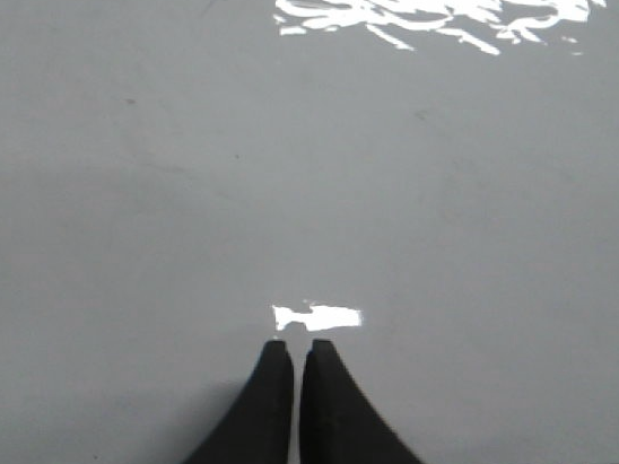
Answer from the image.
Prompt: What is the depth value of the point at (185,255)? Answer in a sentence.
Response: It's 0.138 meters away.

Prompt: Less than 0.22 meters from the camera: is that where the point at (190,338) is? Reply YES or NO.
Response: YES

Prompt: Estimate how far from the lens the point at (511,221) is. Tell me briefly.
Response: Close to 0.153 meters.

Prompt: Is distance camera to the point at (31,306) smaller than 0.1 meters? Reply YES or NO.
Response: NO

